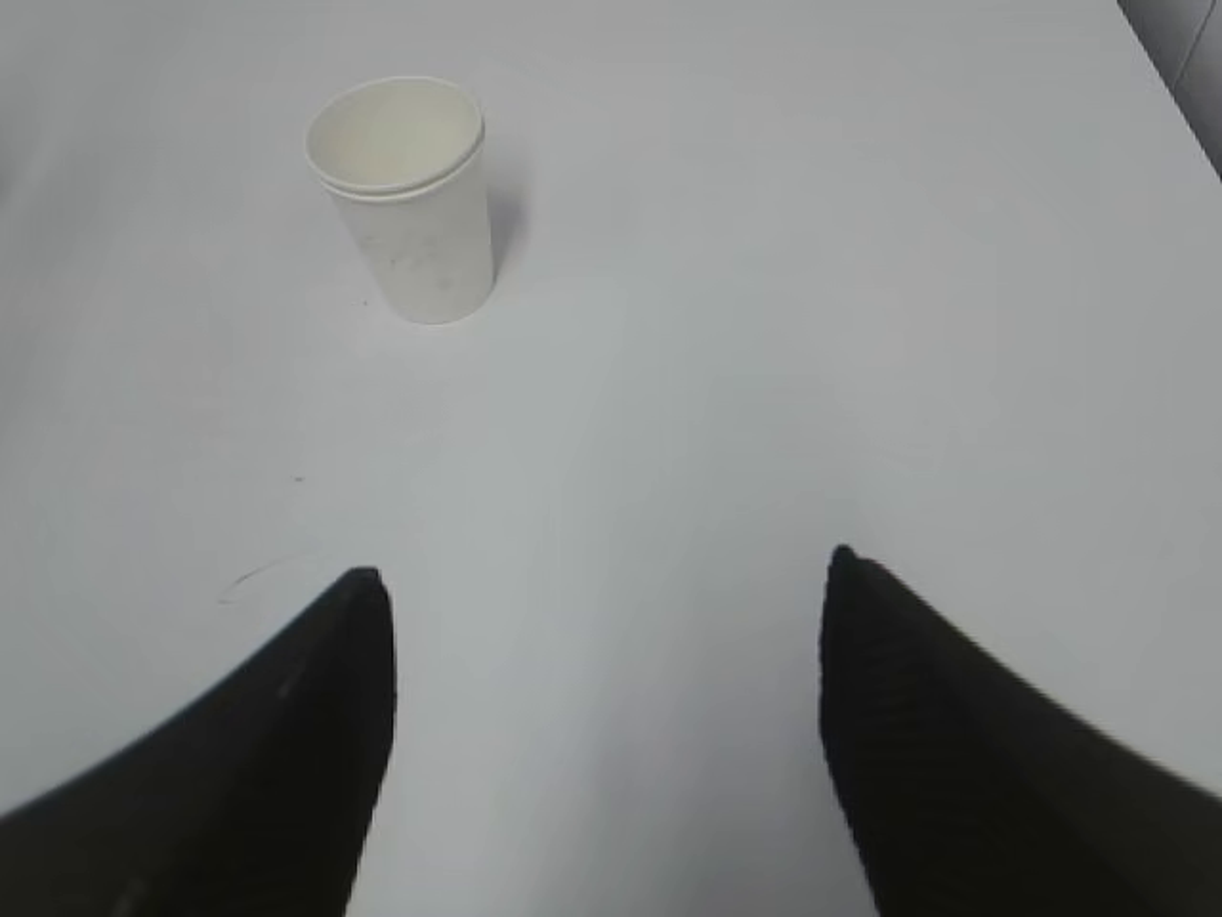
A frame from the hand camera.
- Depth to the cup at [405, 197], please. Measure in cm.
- 36.2 centimeters.
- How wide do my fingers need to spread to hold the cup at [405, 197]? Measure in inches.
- 2.4 inches.
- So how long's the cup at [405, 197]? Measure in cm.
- 10.1 centimeters.
